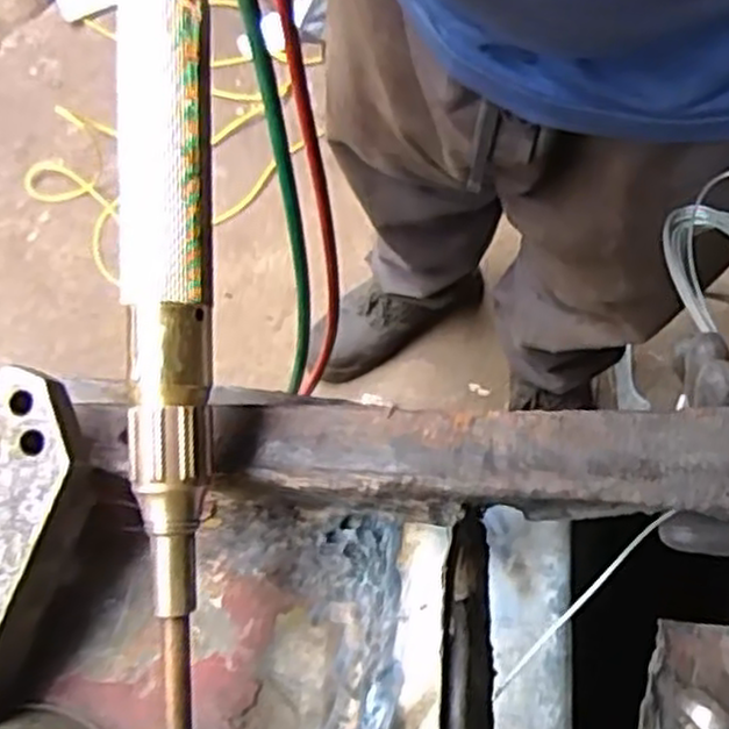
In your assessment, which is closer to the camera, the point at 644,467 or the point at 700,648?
the point at 644,467

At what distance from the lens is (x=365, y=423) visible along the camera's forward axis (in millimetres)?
300

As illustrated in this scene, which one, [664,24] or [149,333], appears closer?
[149,333]

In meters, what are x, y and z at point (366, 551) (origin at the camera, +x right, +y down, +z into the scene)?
(0.003, 0.073, 0.331)

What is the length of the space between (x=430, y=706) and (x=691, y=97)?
360mm

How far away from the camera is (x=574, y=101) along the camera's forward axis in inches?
19.69

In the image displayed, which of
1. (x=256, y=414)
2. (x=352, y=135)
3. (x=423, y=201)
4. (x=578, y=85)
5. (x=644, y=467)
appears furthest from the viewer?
(x=423, y=201)

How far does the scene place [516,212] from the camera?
699 millimetres

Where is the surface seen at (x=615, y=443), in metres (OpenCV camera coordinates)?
(0.087, 0.027, 0.280)

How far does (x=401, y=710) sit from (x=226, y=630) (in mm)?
71

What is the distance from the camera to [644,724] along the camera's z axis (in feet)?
1.056

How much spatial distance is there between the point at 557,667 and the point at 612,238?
1.240 feet

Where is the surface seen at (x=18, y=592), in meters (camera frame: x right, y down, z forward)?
(-0.108, 0.074, 0.293)

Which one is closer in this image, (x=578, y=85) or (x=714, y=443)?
(x=714, y=443)

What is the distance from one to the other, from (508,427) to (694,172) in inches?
12.63

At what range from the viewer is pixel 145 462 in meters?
0.276

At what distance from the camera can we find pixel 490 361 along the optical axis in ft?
4.315

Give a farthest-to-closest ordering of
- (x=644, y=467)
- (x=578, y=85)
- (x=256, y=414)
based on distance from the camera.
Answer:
(x=578, y=85)
(x=256, y=414)
(x=644, y=467)

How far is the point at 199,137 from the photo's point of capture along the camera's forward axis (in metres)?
0.284

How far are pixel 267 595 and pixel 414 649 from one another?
0.059m

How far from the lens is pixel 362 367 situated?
132.1cm

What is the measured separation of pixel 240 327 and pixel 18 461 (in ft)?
3.717

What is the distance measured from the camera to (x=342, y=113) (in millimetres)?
806
